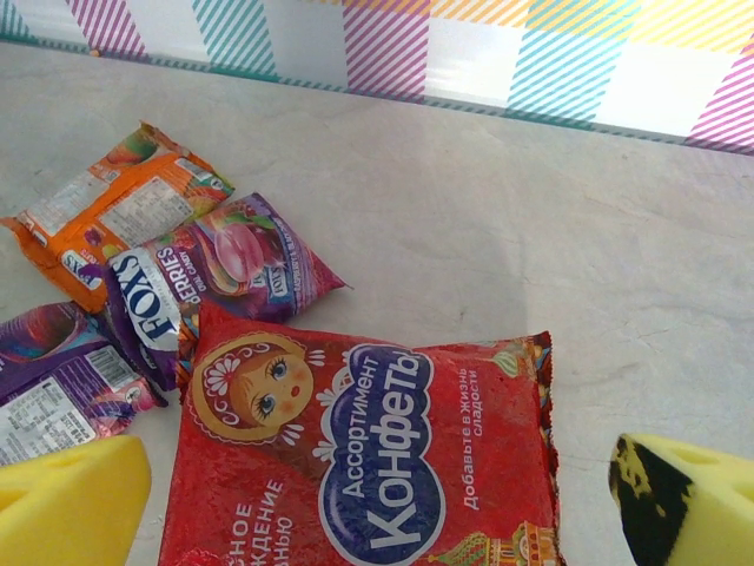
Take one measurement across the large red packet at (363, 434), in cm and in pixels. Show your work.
True size ≈ 20.9 cm
Opposite edges: (180, 434), (549, 434)
Size in pixels = 549 - 180 = 369 px
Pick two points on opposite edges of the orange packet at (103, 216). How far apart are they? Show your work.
True size ≈ 15.5 cm
Opposite edges: (42, 272), (182, 147)
Size in pixels = √((182 - 42)² + (272 - 147)²) = 188 px
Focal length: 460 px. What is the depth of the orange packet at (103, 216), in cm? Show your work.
Distance from the camera = focal length × true size / size in pixels = 460 × 15.5 / 188 = 37.9 cm
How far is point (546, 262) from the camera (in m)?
0.37
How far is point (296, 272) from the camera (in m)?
0.34
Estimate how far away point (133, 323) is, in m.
0.31
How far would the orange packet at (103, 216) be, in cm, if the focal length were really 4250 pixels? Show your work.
Distance from the camera = focal length × true size / size in pixels = 4250 × 15.5 / 188 = 350.4 cm
